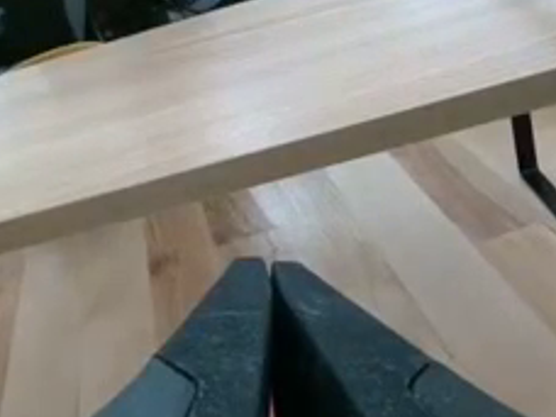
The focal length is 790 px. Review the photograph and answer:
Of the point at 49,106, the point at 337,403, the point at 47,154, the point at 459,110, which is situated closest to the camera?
the point at 337,403

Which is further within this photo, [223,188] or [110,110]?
[110,110]

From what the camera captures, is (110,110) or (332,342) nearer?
(332,342)

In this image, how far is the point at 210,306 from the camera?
0.088 m

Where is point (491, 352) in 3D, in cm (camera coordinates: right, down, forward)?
(9.1, 6.2, 35.7)

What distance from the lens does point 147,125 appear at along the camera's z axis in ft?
0.962

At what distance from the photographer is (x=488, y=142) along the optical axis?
51.4cm

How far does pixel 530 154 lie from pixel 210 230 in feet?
0.649

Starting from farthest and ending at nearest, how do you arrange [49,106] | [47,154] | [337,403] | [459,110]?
[49,106] > [47,154] > [459,110] > [337,403]

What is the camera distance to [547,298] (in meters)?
0.378

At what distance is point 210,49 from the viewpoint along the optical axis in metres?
0.350

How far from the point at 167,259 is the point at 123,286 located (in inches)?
1.26

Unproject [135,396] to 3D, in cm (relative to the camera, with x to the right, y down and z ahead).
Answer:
(-1.2, 1.6, 6.7)

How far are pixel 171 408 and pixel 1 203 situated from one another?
0.221m

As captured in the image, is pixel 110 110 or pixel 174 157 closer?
pixel 174 157

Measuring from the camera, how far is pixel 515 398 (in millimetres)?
331

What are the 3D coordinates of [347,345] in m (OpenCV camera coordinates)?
(0.006, 0.013, 0.078)

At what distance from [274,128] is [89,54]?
6.82 inches

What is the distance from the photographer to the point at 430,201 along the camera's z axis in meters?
0.473

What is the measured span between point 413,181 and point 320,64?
0.211 meters

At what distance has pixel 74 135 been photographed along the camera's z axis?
0.999ft

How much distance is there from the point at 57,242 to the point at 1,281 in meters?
0.047

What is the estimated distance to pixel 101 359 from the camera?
0.418 m
